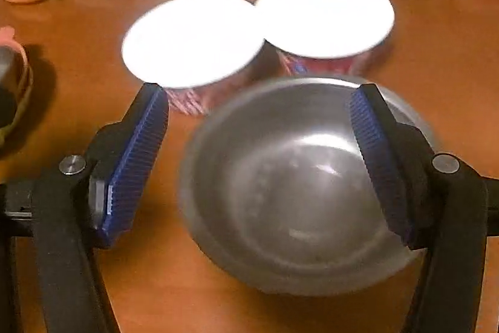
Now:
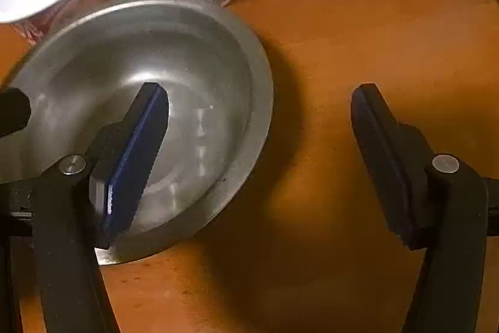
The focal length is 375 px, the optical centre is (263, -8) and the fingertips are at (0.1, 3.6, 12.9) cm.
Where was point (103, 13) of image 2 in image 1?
[277, 89]
